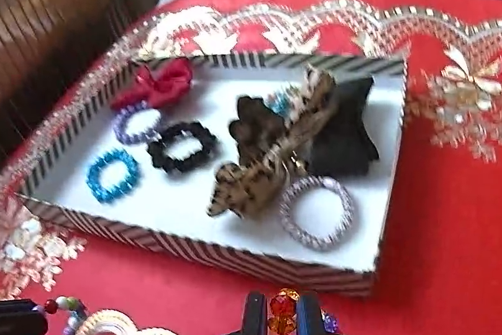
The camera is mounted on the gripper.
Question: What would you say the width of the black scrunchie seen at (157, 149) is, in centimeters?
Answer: 6.1 centimeters.

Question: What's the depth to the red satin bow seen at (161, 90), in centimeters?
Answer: 38.8 centimeters.

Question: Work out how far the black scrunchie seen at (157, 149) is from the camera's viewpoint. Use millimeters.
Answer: 340 millimeters.

